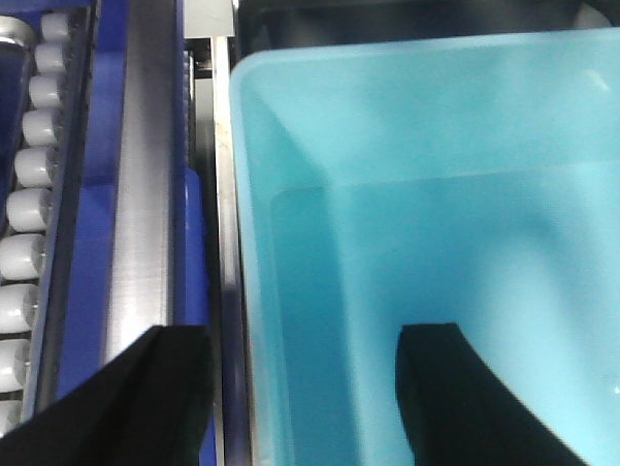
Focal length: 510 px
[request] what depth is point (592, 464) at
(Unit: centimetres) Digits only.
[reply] 24.8
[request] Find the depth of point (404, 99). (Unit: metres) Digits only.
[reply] 0.202
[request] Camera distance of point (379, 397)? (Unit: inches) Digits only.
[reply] 9.9
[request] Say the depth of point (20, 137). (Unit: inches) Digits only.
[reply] 15.0
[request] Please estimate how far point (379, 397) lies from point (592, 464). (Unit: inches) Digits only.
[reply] 4.1
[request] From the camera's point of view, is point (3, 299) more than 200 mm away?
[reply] Yes
